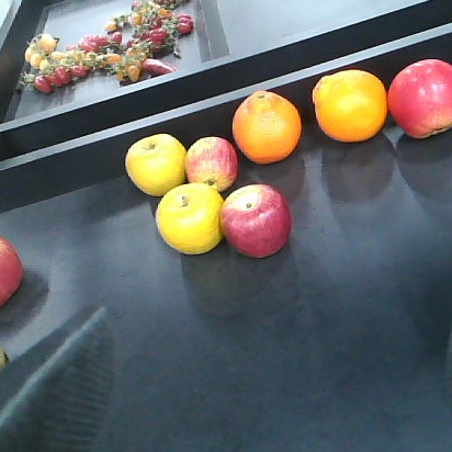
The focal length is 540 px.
Query: How broad is the dark red apple near 255,214?
a) 0.9 cm b) 1.8 cm c) 7.6 cm d) 3.8 cm
Result: c
Query: What's the camera depth reading for the dark red apple near 255,214?
a) 35.8 cm b) 57.3 cm
Result: b
